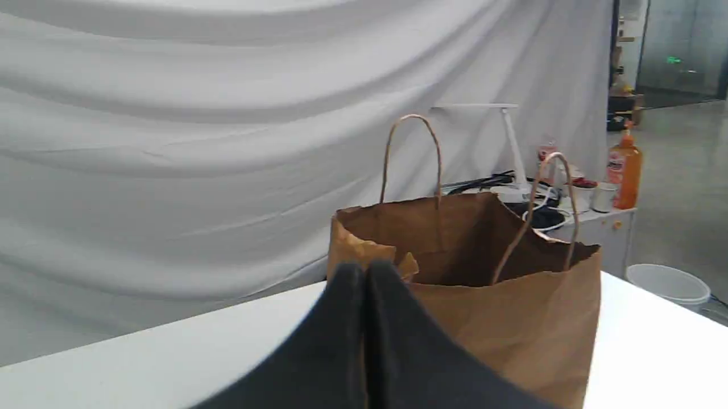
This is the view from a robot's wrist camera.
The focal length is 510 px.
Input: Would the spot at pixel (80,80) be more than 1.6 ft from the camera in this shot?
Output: yes
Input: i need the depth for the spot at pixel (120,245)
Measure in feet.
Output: approx. 4.1 ft
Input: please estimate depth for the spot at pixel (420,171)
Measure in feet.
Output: approx. 5.3 ft
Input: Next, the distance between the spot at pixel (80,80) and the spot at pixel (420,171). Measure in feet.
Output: approx. 3.2 ft
